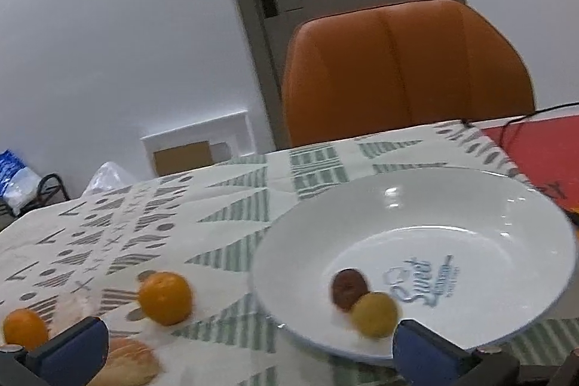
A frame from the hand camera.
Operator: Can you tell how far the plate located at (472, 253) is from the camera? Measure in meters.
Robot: 0.280
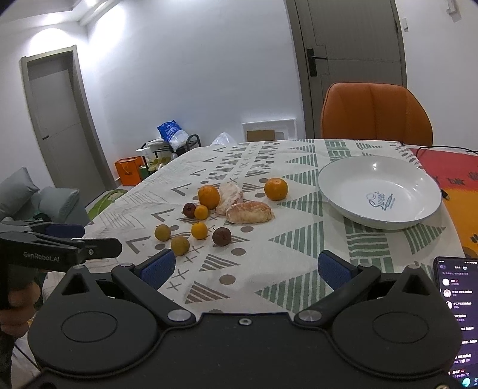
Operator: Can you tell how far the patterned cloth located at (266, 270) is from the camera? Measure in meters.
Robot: 0.249
